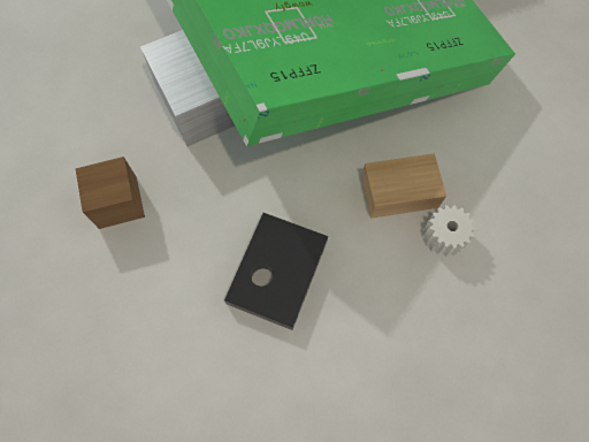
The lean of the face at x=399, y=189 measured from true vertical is 90 deg.
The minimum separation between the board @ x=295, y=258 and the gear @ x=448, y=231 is 6.2 cm.
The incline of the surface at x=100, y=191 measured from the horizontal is 0 deg.
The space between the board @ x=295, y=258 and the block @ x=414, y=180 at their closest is 3.3 cm.
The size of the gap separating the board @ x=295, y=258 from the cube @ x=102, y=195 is 7.3 cm.
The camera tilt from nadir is 21 deg.
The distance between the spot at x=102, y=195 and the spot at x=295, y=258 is 12.3 cm.
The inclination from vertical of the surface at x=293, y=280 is 90 deg.
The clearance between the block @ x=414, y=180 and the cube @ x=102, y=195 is 14.6 cm.
